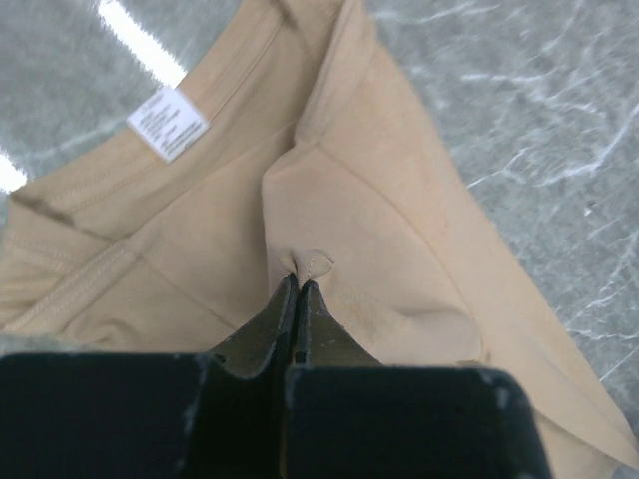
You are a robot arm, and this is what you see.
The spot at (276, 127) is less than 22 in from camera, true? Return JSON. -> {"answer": true}
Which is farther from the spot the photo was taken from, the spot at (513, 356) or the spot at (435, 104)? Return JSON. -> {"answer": "spot at (513, 356)"}
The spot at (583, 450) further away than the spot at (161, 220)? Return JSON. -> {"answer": true}
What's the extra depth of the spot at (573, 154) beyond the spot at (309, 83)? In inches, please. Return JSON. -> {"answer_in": 4.2}
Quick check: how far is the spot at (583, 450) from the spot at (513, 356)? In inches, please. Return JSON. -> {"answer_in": 7.9}
